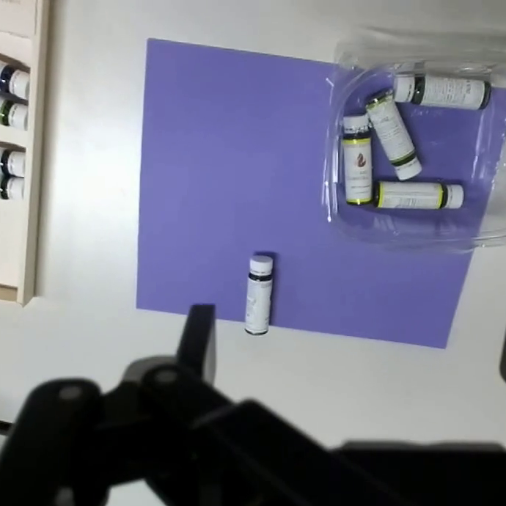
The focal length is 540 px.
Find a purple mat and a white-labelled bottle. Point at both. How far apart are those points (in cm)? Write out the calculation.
Purple mat: pixel (229, 161), depth ≈ 50.3 cm
White-labelled bottle: pixel (259, 298), depth ≈ 53.2 cm
Offset across the image ≈ 13.2 cm
Depth offset = 53.2 − 50.3 = 2.9 cm
Total distance = √(offset across the image² + depth offset²) = √(13.2² + 2.9²) = 13.5 cm
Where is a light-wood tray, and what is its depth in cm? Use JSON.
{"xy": [33, 220], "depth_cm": 51.7}
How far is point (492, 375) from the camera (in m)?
0.58
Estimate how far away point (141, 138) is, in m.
0.50
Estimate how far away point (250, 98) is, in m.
0.48
